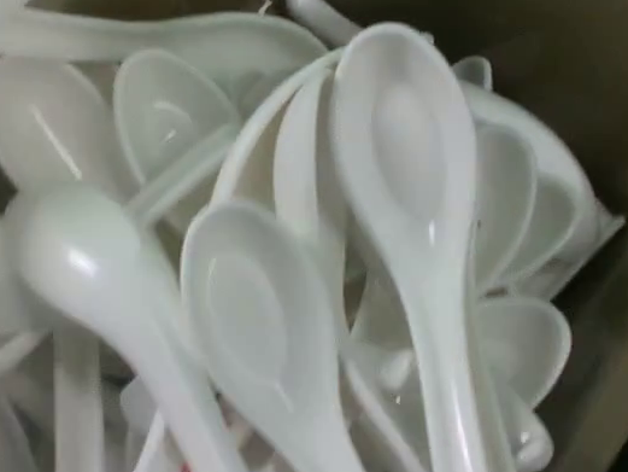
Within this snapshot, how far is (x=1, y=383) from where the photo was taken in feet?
1.081

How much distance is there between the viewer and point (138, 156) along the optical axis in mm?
329

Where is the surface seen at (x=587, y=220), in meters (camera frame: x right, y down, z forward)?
(0.093, -0.005, 0.375)

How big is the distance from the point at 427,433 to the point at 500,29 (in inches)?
7.24

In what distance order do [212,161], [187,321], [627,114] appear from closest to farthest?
1. [187,321]
2. [212,161]
3. [627,114]

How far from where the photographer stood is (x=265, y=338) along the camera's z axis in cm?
29.6

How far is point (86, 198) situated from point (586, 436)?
164 millimetres

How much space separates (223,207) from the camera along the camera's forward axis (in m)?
0.290

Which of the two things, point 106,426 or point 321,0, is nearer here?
point 106,426

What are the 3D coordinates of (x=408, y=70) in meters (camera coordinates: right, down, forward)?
(0.027, -0.047, 0.315)

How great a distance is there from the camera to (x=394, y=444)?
0.303m

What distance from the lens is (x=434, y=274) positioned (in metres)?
0.314

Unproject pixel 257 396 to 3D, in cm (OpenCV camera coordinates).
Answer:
(-1.5, 4.3, 29.2)

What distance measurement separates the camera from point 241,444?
11.60 inches

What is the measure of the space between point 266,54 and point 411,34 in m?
0.089

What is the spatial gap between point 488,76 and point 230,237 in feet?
0.595

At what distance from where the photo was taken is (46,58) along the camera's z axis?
32.8 centimetres

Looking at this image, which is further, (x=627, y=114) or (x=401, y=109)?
(x=627, y=114)

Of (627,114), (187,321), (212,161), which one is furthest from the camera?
(627,114)

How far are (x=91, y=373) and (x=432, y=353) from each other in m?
0.101

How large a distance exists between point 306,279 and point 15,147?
9.9 centimetres

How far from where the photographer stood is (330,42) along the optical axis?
1.426ft

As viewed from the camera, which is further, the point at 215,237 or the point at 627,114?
the point at 627,114
